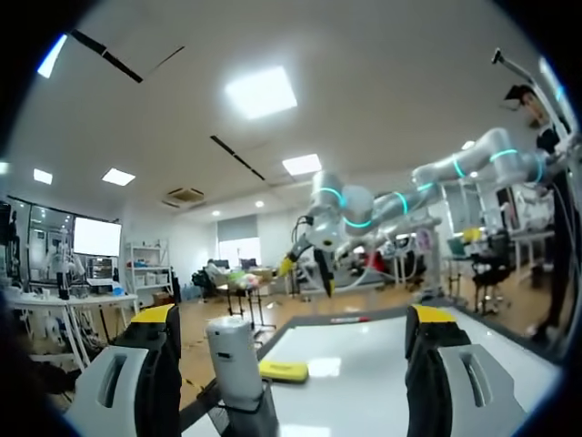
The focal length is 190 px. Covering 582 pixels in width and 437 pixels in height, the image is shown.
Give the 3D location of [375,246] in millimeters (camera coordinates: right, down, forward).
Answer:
(694, 183, 1577)

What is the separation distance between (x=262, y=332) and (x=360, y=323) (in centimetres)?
210.8

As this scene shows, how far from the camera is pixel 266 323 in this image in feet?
8.779

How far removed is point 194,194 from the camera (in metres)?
3.858

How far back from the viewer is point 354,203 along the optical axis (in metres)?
0.579

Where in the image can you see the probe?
(234,359)

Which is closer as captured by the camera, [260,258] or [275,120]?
[275,120]

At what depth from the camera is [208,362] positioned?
1460 mm

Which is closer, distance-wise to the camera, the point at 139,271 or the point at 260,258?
the point at 139,271

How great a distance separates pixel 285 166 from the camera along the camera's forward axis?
3351 mm

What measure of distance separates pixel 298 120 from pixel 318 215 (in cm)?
213.5

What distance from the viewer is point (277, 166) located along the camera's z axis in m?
3.354

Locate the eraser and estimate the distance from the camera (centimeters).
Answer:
[284,370], 30.5 centimeters

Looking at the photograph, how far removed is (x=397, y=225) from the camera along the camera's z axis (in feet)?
4.621

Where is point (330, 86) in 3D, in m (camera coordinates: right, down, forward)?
(0.378, -1.491, 1.664)

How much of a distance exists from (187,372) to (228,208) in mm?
4190

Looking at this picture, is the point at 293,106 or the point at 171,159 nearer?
the point at 293,106

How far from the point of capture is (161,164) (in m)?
2.461

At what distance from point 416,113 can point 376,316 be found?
271.2 cm
